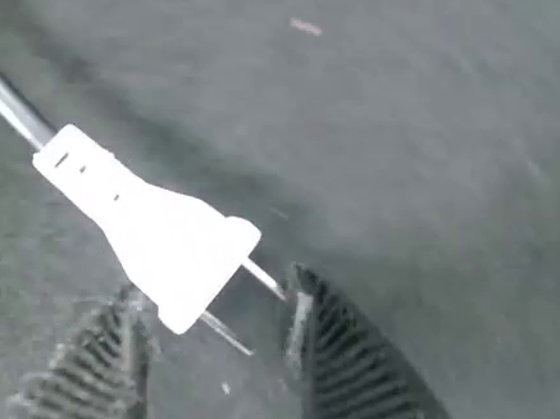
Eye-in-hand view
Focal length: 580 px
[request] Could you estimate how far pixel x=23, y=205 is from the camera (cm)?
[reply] Close to 12.1 cm.
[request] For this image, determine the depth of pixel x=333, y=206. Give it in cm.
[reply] It's roughly 12.4 cm from the lens.
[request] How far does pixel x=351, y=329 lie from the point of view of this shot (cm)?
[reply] The camera is 10.6 cm from pixel x=351, y=329.
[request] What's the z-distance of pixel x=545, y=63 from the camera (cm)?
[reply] Pixel x=545, y=63 sits about 11.5 cm away.
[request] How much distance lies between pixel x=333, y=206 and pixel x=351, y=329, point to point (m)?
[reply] Looks like 0.029 m.
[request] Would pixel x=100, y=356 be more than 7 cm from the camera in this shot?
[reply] yes
